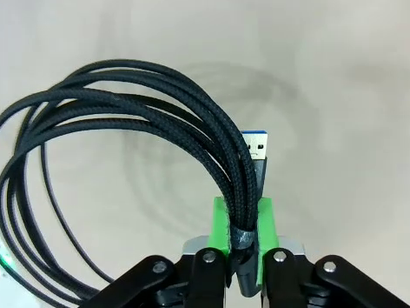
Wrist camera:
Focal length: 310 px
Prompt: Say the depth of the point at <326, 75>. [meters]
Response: Estimated at 0.231 m.

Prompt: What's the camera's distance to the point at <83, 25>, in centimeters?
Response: The camera is 23.2 cm from the point at <83, 25>.

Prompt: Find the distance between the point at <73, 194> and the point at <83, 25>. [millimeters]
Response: About 154 mm.

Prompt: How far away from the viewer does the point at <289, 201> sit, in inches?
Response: About 10.6 in from the camera.

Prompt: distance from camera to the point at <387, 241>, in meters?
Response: Its depth is about 0.278 m.

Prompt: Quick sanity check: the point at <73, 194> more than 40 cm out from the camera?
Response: No.

